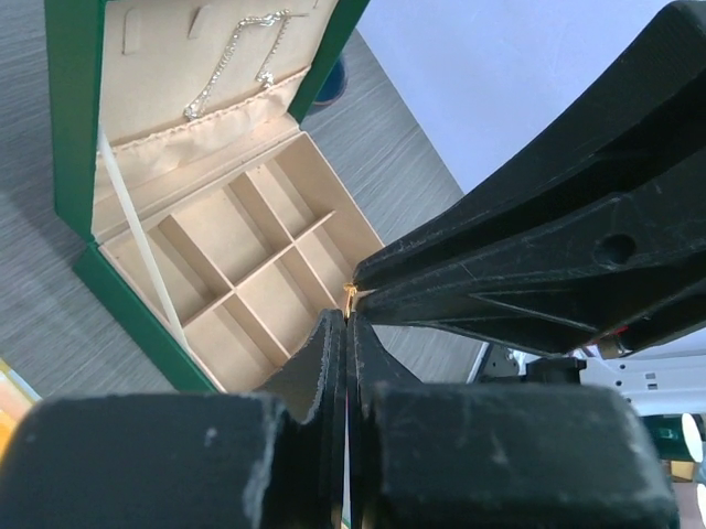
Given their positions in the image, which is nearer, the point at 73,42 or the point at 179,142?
the point at 73,42

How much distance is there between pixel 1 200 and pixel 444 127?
58.3cm

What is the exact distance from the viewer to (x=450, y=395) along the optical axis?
34 mm

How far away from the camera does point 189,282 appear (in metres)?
0.362

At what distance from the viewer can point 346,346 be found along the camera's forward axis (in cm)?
10.8

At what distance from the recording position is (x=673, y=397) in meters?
0.418

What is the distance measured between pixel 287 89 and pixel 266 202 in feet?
0.327

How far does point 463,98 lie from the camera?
655 mm

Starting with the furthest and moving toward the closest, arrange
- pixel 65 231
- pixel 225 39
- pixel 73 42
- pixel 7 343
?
pixel 65 231 → pixel 7 343 → pixel 225 39 → pixel 73 42

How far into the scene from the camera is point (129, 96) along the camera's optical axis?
0.752 ft

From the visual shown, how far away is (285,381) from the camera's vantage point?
0.084 metres

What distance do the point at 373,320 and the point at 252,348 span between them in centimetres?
26.1

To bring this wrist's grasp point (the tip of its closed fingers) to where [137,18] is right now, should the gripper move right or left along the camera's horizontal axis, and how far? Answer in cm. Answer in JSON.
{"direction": "left", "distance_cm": 9.4}

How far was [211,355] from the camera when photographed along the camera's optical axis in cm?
35.7

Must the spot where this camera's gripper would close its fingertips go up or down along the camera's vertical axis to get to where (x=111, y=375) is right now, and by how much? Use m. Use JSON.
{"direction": "down", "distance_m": 0.060}

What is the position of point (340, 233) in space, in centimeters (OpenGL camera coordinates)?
(-1.5, 3.6, -46.7)

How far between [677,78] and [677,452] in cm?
88.1

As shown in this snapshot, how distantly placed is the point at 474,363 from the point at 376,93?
0.411 meters

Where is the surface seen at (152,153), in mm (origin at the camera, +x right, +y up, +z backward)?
(-128, 72, -275)

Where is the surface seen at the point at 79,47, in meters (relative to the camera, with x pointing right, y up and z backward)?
(-0.107, 0.086, -0.168)

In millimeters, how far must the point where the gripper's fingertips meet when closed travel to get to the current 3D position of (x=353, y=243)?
319

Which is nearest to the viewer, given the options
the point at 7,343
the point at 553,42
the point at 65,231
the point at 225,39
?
the point at 225,39

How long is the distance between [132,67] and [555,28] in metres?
0.541

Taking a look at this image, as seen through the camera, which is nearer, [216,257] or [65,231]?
[65,231]

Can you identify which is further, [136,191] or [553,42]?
[553,42]

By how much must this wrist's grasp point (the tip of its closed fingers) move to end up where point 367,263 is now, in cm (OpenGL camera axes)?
(0.8, 1.9, -0.7)

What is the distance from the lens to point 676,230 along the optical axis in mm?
100
